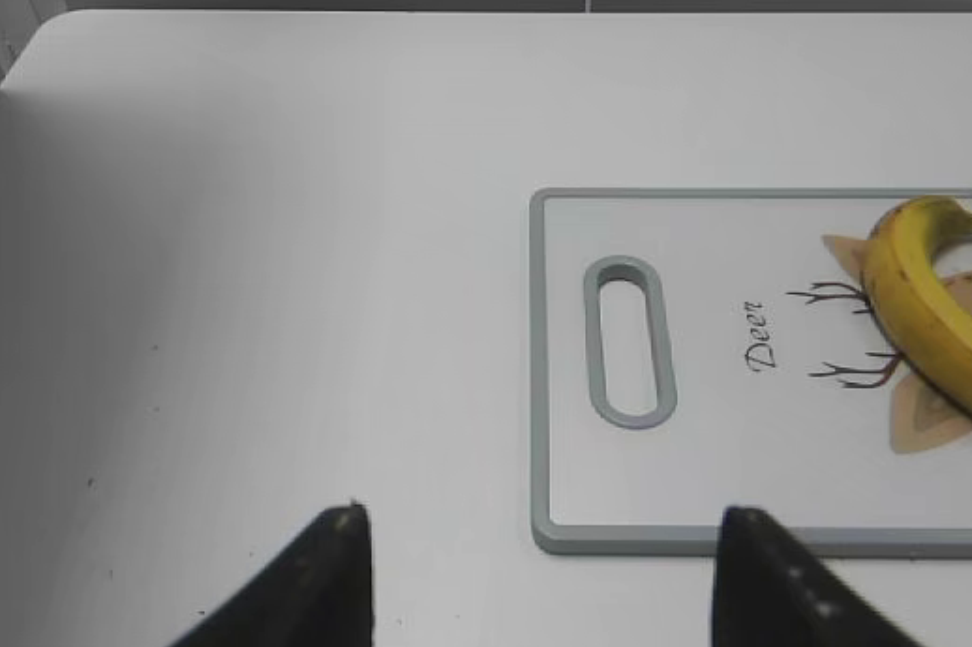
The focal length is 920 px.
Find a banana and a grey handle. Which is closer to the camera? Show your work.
Banana: at (939, 336), depth ≈ 42.4 cm
Grey handle: at (605, 270), depth ≈ 49.2 cm
Depths: 42.4 < 49.2
Answer: banana
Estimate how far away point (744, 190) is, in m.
0.535
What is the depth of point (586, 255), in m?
0.501
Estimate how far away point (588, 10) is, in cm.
72.7
